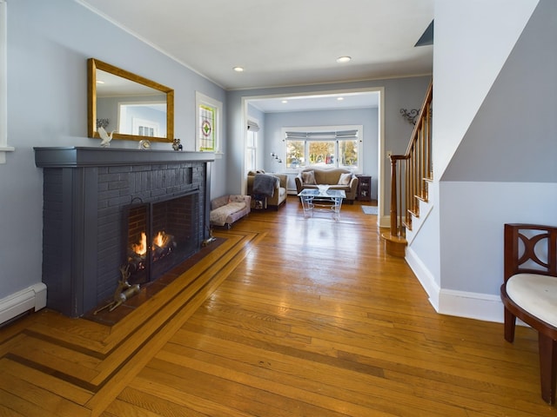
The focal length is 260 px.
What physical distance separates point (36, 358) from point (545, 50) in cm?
293

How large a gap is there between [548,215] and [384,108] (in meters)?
3.23

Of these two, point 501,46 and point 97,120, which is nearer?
point 501,46

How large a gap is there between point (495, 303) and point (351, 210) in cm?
427

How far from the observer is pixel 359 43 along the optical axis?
3125 mm

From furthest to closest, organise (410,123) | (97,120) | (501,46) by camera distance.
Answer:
(410,123)
(97,120)
(501,46)

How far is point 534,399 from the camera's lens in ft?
4.00

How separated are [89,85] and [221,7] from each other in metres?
1.39

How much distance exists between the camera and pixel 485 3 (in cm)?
130

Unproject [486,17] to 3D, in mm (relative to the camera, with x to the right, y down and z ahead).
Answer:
(1029, -947, 1300)

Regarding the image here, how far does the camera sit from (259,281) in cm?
244

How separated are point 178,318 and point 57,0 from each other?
2.64 metres

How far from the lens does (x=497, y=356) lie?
4.91ft

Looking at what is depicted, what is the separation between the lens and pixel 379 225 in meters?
4.50

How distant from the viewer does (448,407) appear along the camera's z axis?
46.6 inches

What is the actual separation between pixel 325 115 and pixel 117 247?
282 inches

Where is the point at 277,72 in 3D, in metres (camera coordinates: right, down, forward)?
(-0.02, -2.16, 4.16)

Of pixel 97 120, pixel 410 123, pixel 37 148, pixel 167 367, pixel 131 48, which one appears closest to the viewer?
pixel 167 367

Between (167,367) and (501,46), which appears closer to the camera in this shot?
(501,46)

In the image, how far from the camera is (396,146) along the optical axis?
174 inches

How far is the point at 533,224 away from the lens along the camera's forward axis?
1.68 meters

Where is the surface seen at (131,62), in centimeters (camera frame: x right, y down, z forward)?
(-160, -160, 287)

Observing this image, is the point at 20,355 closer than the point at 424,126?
Yes
